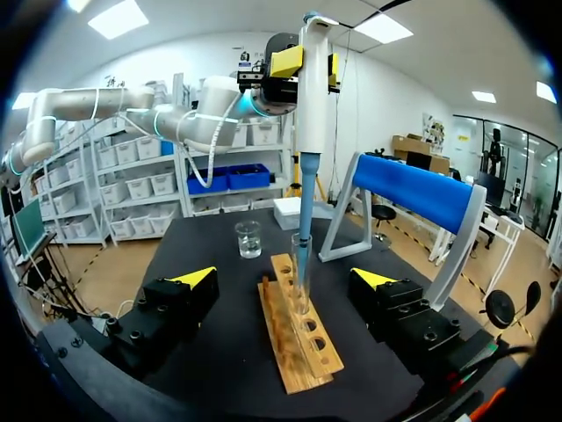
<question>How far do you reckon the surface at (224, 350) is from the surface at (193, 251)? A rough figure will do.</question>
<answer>0.3 metres.</answer>
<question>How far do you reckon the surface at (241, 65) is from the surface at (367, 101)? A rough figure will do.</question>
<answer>2.0 metres.</answer>
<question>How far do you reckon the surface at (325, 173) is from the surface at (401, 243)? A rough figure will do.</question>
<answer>1.5 metres.</answer>
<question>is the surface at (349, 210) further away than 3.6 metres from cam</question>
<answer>No.</answer>
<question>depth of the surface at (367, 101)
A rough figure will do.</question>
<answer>2.5 metres.</answer>
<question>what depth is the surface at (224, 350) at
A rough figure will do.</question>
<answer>0.2 metres.</answer>
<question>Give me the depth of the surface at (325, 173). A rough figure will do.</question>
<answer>2.7 metres.</answer>
